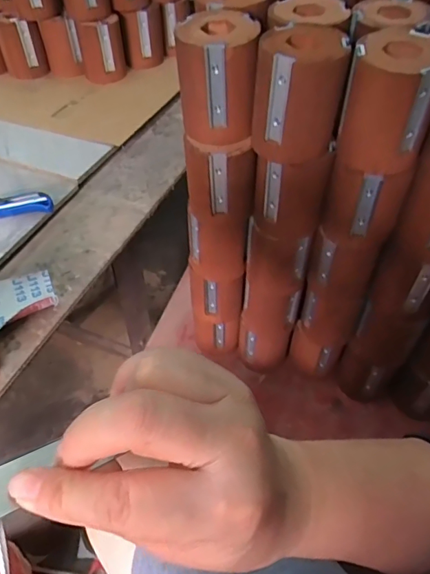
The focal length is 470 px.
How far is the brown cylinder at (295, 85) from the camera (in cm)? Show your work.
Opposite edges: (307, 24), (294, 163)
Physical span ≈ 13.1 cm
Span in pixels = √((307 - 294)² + (163 - 24)²) = 140 px
Distance from the camera = focal length × physical span / span in pixels = 470 × 13.1 / 140 = 44.0 cm
